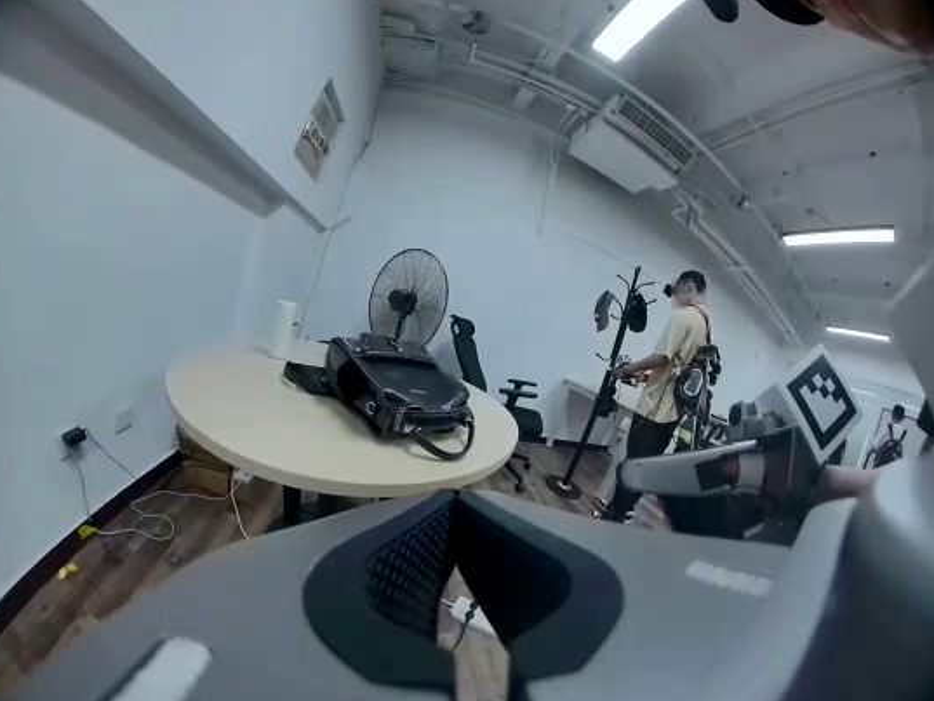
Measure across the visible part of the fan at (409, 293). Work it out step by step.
Physical size ≈ 50.4 cm
Edges: (374, 285), (445, 303)
Size in pixels = √((445 - 374)² + (303 - 285)²) = 73 px
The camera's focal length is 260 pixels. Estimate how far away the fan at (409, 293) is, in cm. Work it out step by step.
Distance = focal length × physical size / size in pixels = 260 × 50.4 / 73 = 179.5 cm
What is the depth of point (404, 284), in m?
1.719
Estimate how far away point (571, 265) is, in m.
2.228
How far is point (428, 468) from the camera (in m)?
0.391
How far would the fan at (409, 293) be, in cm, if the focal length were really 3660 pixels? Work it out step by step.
Distance = focal length × physical size / size in pixels = 3660 × 50.4 / 73 = 2526.9 cm
